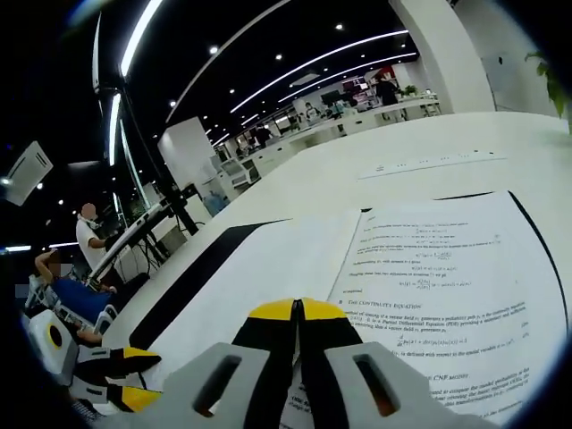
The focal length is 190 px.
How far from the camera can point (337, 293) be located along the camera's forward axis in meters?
0.132

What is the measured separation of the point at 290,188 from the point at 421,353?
432 mm

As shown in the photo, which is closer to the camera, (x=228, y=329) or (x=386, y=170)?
(x=228, y=329)

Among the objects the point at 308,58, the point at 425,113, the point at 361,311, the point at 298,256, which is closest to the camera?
the point at 361,311

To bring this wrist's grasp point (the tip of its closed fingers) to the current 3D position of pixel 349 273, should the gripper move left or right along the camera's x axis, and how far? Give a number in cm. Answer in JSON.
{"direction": "right", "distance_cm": 4.2}

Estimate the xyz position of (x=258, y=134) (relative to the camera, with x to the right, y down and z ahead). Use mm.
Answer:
(-921, -2259, 4605)

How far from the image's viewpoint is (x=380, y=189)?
0.844 feet

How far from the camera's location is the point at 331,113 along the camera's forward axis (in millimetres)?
4965

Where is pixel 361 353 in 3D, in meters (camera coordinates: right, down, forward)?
(0.026, 0.051, 0.055)

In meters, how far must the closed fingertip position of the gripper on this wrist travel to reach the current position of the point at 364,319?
0.047

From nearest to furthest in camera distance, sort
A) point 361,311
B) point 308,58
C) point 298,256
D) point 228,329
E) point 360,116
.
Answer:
point 361,311
point 228,329
point 298,256
point 360,116
point 308,58

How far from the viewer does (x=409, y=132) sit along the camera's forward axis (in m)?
0.477

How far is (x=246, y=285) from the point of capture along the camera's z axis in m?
0.198

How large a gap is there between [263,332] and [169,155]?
5.149 metres

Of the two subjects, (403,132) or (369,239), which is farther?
(403,132)

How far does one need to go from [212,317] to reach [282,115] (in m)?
6.131

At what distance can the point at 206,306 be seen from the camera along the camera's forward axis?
0.193 m

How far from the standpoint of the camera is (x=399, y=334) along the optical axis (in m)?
0.081

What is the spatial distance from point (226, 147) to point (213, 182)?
1.727 meters

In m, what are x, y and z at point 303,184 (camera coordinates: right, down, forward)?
(0.024, -0.083, 0.441)

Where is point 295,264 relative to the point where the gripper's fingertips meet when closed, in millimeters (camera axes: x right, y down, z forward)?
(-2, -15, 64)

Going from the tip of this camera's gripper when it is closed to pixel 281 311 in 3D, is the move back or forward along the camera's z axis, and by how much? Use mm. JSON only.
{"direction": "back", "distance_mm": 34}

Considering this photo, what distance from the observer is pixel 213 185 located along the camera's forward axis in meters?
3.920

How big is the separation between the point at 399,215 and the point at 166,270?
1.562 feet

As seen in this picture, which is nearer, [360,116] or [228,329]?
[228,329]

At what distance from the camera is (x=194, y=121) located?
3.976m

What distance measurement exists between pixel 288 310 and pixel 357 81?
17.255 ft
